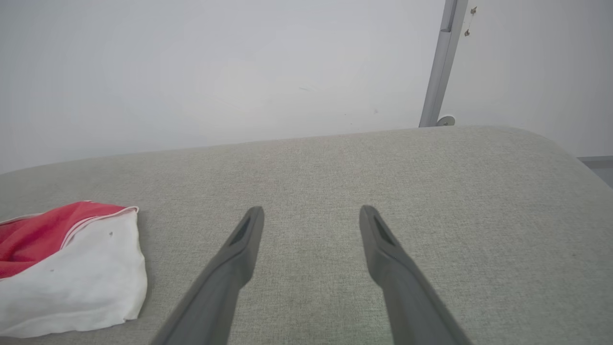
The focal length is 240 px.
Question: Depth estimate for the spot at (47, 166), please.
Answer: 42.3 centimetres

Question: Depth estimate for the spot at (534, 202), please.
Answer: 24.6 centimetres

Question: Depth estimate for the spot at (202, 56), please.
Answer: 44.9 centimetres

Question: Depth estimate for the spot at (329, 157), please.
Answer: 33.6 centimetres

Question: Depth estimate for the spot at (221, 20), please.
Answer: 41.3 centimetres

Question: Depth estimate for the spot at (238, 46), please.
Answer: 44.1 centimetres

